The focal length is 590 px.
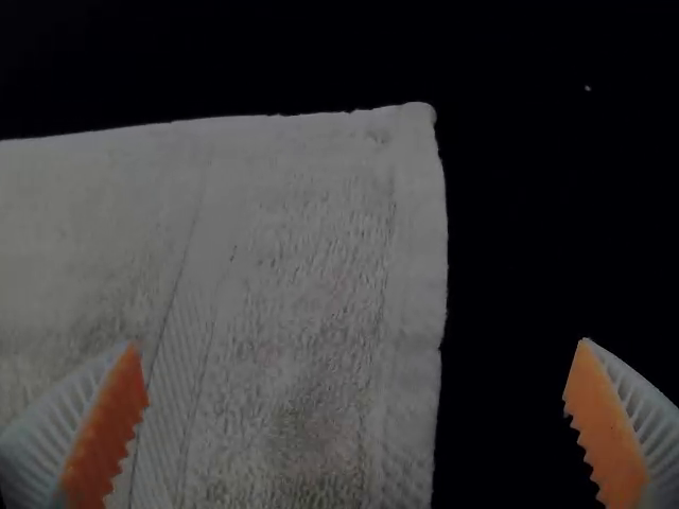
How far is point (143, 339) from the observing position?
6.92 inches

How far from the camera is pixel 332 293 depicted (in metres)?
0.175

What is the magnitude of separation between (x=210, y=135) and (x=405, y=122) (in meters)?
0.074

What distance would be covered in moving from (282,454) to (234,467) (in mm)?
14

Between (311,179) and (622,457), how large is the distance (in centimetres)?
13.8

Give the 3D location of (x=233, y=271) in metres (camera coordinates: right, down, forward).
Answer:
(-0.036, 0.002, 0.183)

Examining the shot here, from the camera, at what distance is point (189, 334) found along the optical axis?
0.174 metres

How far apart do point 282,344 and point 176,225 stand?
0.061 meters

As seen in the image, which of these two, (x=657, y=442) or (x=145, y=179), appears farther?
(x=145, y=179)

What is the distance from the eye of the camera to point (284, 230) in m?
0.188

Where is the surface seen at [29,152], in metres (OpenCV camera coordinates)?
(-0.148, -0.053, 0.229)

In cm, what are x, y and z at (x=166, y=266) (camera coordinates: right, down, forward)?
(-6.0, 0.0, 18.8)

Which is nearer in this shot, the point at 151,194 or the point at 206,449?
the point at 206,449

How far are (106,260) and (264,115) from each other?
8.1cm

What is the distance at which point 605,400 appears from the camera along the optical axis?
0.335ft

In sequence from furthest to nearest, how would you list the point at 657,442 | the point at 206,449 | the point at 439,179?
the point at 439,179 > the point at 206,449 > the point at 657,442

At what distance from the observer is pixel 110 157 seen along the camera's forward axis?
0.715ft

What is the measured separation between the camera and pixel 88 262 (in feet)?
0.638

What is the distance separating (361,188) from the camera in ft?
0.628

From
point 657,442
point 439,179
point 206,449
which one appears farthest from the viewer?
point 439,179

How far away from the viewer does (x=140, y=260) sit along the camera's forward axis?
0.191 meters

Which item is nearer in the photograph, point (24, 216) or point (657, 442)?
point (657, 442)

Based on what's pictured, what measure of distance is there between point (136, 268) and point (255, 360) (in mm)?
57
